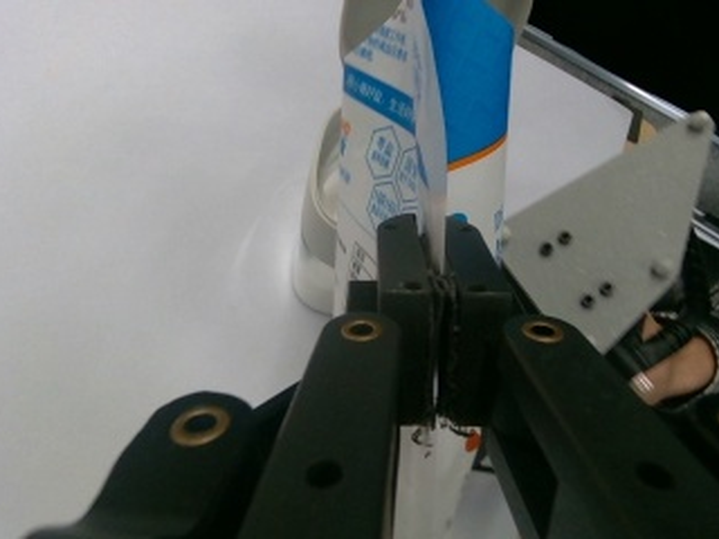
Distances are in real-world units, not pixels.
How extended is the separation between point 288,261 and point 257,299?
0.03 meters

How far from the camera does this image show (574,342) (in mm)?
73

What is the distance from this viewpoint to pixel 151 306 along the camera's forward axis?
0.904 feet

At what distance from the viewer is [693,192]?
0.498 feet

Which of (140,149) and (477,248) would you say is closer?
(477,248)

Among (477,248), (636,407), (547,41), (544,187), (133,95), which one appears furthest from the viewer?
(547,41)

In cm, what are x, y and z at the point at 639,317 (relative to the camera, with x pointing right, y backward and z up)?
(9.6, -16.1, -1.7)

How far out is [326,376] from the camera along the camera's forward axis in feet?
0.22

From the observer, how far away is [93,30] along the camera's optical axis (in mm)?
343

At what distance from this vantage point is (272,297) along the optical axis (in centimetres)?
29.1

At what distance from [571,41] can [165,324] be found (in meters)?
1.46

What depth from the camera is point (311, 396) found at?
0.06m

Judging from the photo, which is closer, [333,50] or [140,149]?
[140,149]

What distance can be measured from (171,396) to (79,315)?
0.07 meters

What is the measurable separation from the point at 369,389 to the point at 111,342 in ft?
0.79

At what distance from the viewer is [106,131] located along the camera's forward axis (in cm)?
31.4

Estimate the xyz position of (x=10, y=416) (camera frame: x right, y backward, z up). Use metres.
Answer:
(-0.166, -0.241, -0.070)

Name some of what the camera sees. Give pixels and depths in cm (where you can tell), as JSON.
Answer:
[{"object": "pouch", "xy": [454, 102]}, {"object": "tub", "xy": [315, 245], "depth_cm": 22.3}]
